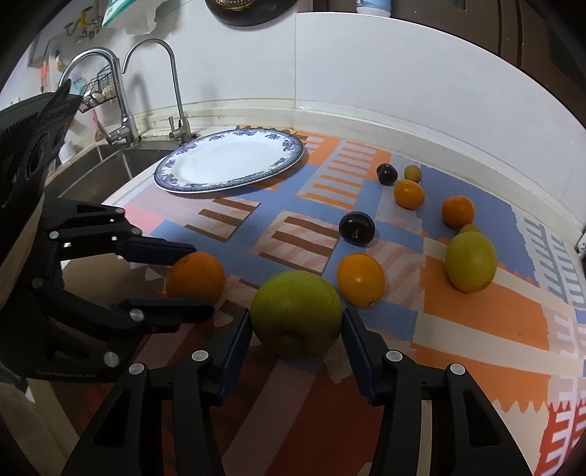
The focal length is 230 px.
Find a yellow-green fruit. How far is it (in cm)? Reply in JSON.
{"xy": [470, 262], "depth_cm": 13.2}
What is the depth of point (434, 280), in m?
0.16
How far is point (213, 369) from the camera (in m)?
0.07
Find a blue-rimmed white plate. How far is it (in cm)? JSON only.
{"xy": [227, 164], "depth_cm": 28.8}
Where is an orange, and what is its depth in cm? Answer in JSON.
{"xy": [196, 276], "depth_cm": 12.8}
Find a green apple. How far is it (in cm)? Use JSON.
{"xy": [297, 308], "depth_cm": 10.0}
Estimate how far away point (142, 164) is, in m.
0.37
